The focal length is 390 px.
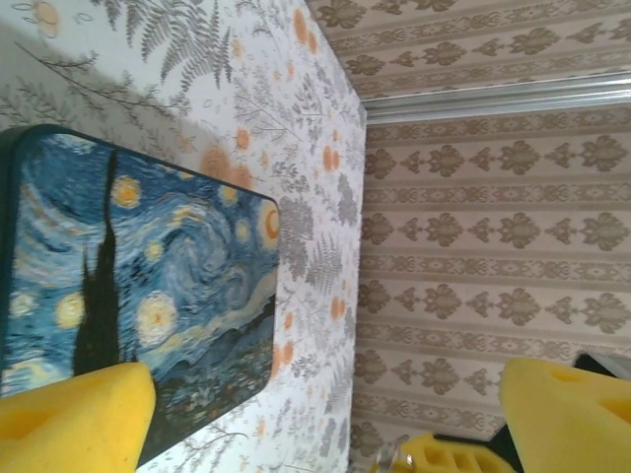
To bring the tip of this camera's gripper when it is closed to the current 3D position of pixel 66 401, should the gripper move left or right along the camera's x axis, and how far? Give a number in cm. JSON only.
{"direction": "left", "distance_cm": 4.9}

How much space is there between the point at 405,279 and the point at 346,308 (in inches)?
6.16

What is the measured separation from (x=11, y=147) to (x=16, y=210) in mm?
19

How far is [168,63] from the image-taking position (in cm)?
26.8

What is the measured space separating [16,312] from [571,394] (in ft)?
0.47

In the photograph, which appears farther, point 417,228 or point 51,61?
point 417,228

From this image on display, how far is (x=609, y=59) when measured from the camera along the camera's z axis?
629 millimetres

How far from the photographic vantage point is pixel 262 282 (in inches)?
9.82

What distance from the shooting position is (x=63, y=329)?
125 millimetres

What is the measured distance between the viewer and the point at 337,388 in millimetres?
649

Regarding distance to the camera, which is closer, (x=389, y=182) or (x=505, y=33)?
(x=505, y=33)

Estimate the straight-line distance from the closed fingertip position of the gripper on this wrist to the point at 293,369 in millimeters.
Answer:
406

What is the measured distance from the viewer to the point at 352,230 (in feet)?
2.35

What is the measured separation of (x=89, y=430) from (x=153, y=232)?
4.03 inches

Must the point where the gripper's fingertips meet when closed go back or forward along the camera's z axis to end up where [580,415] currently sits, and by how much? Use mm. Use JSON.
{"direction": "back", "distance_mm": 28}

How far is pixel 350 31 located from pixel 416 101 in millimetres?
246

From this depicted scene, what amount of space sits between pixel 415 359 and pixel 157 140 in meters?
0.64

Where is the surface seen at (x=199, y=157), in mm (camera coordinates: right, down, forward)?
(-94, -63, 303)

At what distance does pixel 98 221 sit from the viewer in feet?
0.45

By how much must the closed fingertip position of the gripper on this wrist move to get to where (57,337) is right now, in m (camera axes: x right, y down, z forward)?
(-0.087, -0.002, 0.030)

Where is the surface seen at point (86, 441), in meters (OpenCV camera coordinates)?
(-0.042, 0.037, 0.068)

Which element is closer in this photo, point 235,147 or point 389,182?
point 235,147

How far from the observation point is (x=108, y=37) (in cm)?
22.3

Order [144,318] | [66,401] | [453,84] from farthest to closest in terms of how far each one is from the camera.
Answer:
[453,84], [144,318], [66,401]

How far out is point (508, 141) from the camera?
742 mm

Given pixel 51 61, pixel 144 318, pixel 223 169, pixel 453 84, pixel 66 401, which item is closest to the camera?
pixel 66 401

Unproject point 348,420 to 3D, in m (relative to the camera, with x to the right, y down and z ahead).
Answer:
(0.055, 0.341, 0.711)
